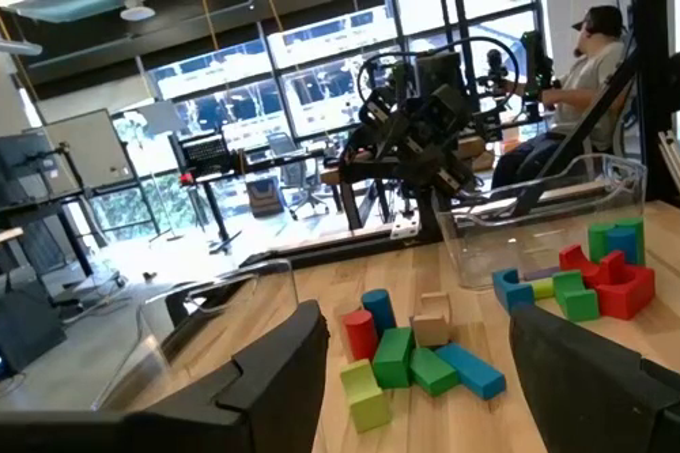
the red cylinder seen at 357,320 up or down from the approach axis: Down
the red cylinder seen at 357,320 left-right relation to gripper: Left
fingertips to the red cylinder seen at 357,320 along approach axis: 0.283m
